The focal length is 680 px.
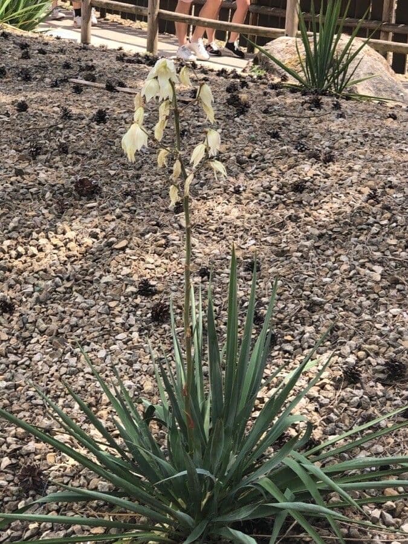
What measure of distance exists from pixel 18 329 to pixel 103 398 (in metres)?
0.69

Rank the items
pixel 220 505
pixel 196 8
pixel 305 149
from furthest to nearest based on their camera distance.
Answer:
pixel 196 8 > pixel 305 149 > pixel 220 505

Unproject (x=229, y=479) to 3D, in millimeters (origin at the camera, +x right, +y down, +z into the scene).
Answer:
(84, 668, 2197)

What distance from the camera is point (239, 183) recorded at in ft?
14.3

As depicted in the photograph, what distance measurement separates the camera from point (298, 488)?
218 centimetres

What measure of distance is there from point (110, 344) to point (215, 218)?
1.17 meters

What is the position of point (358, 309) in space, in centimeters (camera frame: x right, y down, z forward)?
(76, 18, 338)

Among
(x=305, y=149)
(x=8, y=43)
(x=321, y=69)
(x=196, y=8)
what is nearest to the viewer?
(x=305, y=149)

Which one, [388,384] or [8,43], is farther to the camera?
[8,43]

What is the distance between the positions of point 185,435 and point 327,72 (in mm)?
4286

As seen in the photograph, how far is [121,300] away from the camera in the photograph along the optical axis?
140 inches

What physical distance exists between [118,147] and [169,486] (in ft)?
9.80

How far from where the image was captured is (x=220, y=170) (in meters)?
1.71

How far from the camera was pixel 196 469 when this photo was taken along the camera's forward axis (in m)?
1.98

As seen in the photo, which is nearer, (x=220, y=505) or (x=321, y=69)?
(x=220, y=505)

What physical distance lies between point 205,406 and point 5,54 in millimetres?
5332

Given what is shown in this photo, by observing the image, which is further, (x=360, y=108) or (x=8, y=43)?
(x=8, y=43)

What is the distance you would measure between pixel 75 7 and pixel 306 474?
32.0 feet

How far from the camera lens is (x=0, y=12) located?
812 centimetres

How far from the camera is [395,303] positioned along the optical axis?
11.2ft

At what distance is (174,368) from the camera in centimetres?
313

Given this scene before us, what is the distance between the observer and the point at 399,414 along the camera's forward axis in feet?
9.20

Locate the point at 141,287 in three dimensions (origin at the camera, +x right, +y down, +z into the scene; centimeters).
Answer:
(-33, 8, 359)
